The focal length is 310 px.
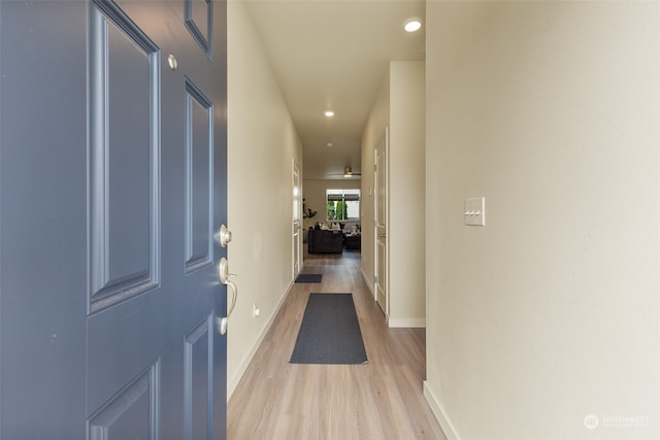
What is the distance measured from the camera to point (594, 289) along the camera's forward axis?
739 mm

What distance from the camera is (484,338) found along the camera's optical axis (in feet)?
3.97

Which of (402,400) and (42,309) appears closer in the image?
(42,309)

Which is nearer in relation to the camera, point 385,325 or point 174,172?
point 174,172

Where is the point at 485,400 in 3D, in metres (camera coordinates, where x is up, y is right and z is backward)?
(-0.69, 0.59, -1.20)

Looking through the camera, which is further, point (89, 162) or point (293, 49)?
point (293, 49)

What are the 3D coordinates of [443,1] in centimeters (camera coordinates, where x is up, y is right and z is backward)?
(112, 59, -161)

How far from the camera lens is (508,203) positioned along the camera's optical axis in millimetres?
1062

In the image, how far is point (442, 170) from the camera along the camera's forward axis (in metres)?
1.61

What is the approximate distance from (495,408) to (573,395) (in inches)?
15.8

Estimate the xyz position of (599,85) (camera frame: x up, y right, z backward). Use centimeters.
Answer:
(31, 62, -72)

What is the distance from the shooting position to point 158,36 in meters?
0.66

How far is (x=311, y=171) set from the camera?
10742 millimetres

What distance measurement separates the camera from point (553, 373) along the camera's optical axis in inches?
34.2

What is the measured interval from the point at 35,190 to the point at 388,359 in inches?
95.7

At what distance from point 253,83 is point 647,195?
2.42 meters

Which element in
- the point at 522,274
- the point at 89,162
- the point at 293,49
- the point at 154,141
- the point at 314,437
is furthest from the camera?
the point at 293,49

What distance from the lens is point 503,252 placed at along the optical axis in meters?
1.09

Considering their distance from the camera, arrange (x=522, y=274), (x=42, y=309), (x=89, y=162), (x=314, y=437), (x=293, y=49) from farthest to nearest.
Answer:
1. (x=293, y=49)
2. (x=314, y=437)
3. (x=522, y=274)
4. (x=89, y=162)
5. (x=42, y=309)

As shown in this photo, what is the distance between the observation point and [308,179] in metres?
12.4

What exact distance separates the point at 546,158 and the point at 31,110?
1102mm

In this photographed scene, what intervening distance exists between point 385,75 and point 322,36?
3.24ft

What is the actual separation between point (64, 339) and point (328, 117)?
484 cm
